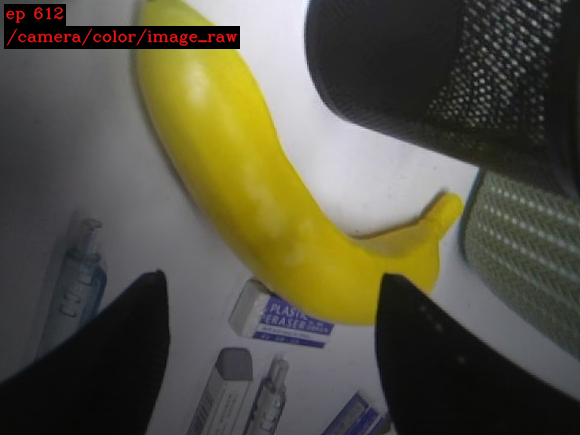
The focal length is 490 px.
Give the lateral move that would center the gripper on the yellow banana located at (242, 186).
Left by 0.3in.
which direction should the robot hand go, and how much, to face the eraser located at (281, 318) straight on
Right by 0.2in; down by 2.3in.
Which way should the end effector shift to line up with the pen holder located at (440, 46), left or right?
Right.
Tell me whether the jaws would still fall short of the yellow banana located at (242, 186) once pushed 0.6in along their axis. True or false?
True.
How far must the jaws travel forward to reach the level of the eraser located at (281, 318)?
2.8in.
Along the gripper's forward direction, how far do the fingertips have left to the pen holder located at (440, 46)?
1.1in.
